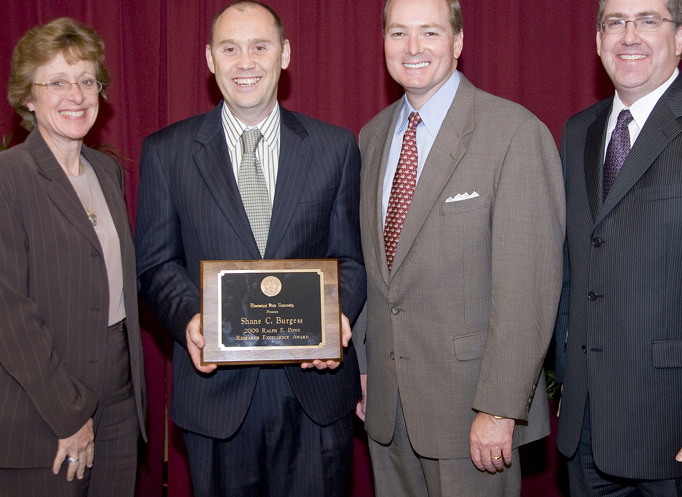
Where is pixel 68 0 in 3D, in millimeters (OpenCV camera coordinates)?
(-1228, -1121, 3247)

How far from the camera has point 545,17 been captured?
3624 millimetres

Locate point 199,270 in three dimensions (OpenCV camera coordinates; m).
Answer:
(-0.45, 0.07, 2.26)

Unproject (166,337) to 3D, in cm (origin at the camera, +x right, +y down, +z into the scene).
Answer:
(-82, 42, 336)

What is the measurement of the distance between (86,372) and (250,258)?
61 cm

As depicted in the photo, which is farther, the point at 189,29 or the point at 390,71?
the point at 189,29

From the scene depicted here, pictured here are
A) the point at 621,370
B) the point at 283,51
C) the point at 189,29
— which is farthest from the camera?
the point at 189,29

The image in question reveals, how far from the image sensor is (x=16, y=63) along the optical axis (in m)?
2.30

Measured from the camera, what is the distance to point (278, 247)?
2219 millimetres

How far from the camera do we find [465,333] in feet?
6.96

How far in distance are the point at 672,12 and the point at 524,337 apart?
111cm

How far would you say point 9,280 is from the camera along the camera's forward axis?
206 centimetres

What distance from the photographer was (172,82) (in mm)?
3243

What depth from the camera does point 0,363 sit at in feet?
6.92

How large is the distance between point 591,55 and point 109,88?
2.41 m

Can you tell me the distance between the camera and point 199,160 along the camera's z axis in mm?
2281

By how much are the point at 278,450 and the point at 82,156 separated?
1206mm

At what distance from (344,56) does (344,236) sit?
1357mm

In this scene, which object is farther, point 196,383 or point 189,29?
point 189,29

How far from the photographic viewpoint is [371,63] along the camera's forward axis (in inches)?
135

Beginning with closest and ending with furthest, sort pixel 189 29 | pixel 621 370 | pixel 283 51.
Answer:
1. pixel 621 370
2. pixel 283 51
3. pixel 189 29

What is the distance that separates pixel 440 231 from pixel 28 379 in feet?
4.18
